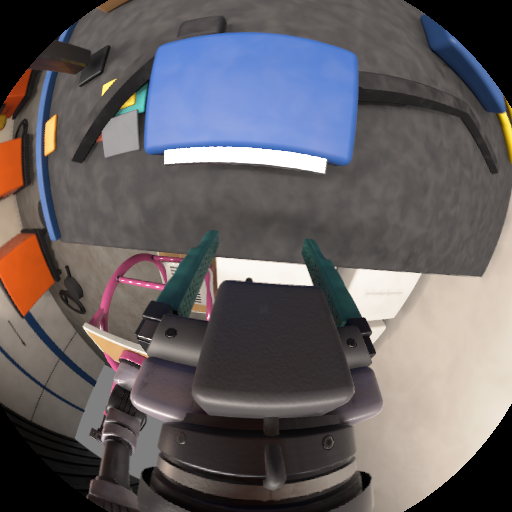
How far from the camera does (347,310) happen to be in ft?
0.275

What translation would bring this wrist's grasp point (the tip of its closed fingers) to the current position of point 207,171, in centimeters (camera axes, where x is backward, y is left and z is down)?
(-9.5, 8.5, -12.6)

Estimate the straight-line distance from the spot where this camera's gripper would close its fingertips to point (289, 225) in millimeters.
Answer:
156

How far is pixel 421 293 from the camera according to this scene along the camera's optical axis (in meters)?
0.893

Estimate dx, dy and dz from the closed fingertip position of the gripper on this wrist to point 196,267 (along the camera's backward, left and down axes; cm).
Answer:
(5.9, 4.3, 2.1)

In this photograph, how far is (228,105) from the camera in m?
0.129

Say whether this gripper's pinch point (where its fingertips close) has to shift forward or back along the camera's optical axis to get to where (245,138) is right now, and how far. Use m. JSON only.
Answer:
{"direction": "back", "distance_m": 0.020}

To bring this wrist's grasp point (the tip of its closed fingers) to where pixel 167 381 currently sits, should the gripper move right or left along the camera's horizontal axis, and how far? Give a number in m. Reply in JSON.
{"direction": "left", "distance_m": 0.031}

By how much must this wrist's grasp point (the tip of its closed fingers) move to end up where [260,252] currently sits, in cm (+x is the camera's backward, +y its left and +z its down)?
(-17.0, -0.4, 0.7)

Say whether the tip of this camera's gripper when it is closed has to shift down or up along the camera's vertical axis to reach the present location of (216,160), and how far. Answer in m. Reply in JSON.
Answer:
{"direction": "up", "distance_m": 0.085}

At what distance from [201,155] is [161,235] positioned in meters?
0.221

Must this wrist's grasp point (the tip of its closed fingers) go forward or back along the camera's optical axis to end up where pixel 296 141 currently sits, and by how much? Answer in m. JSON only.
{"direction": "back", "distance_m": 0.021}

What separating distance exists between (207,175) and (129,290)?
2.049 m

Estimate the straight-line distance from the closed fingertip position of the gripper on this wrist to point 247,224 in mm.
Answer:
149

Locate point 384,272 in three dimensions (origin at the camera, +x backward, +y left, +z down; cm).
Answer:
(-84.9, -75.0, 9.6)

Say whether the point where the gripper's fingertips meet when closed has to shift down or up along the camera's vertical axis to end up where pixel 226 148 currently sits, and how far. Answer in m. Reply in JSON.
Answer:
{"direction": "up", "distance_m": 0.096}

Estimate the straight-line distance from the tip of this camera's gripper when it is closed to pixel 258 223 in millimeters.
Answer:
147

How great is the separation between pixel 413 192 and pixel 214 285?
1.255 metres

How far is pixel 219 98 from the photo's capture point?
125mm

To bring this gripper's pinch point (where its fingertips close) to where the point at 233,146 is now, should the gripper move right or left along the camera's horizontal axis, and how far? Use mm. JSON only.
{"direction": "left", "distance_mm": 28}
